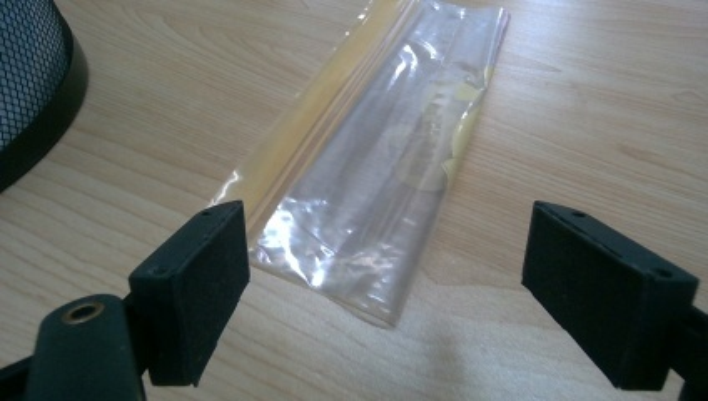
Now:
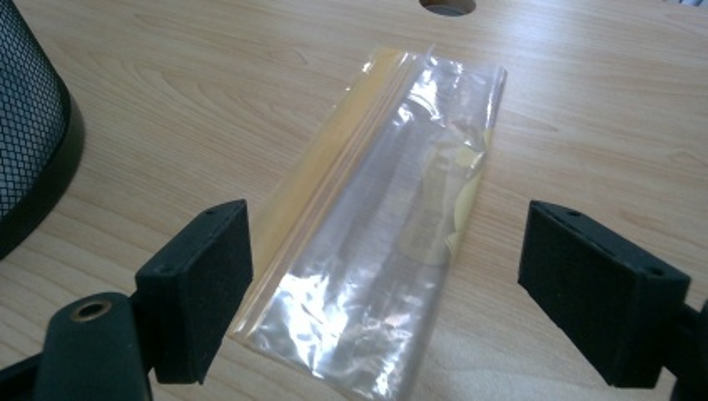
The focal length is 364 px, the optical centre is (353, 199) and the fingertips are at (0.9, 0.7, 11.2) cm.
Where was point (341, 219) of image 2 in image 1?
[340, 150]
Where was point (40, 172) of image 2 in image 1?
[42, 106]
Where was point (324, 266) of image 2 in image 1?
[323, 191]
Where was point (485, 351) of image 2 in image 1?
[478, 269]
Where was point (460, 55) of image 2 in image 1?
[462, 1]
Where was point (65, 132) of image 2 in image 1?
[67, 70]
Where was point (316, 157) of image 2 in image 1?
[316, 94]
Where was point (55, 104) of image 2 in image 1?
[57, 41]
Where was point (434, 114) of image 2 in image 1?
[435, 55]
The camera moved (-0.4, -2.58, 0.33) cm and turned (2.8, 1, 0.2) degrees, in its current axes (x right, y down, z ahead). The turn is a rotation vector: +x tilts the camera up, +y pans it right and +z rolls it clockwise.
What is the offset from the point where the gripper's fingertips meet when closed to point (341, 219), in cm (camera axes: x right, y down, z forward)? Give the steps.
In image 1: (340, 150)
Lens distortion: small
Corrected for the turn = (340, 150) rotated by (-2.8, -1, -0.2) degrees = (334, 168)
Shift in y = 168 - 219 = -51 px
Pixels from centre = 168 - 199 = -31 px
Depth = (focal length * move down - pixels from centre * move ahead) / shift = (364 * (-2.58) - (-31) * 0.33) / (-51) = (-939.12 - (-10.23)) / (-51) = -928.89 / (-51) = 18.2 cm
Right of the camera = (x - centre x) * depth / focal length = (341 - 353) * 18.2 / 364 = -0.6 cm
Down from the camera = (y - centre y) * depth / focal length = (219 - 199) * 18.2 / 364 = 1.0 cm
From the fingertips = (right, down, depth) - fingertips = (-0.6, 1.0, 18.2) - (0.9, 0.7, 11.2) = (-1.5, 0.3, 7.0) cm
Would the fingertips close on that exact spot? no
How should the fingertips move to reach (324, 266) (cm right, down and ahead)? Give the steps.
In image 1: (323, 191)
Lens distortion: small
Corrected for the turn = (323, 191) rotated by (-2.8, -1, -0.2) degrees = (317, 209)
Shift in y = 209 - 266 = -57 px
Pixels from centre = 209 - 199 = 10 px
Depth = (focal length * move down - pixels from centre * move ahead) / shift = (364 * (-2.58) - 10 * 0.33) / (-57) = (-939.12 - 3.3) / (-57) = -942.42 / (-57) = 16.5 cm
Right of the camera = (x - centre x) * depth / focal length = (324 - 353) * 16.5 / 364 = -1.3 cm
Down from the camera = (y - centre y) * depth / focal length = (266 - 199) * 16.5 / 364 = 3.0 cm
From the fingertips = (right, down, depth) - fingertips = (-1.3, 3.0, 16.5) - (0.9, 0.7, 11.2) = (-2.2, 2.3, 5.3) cm
Would the fingertips close on that exact spot? no
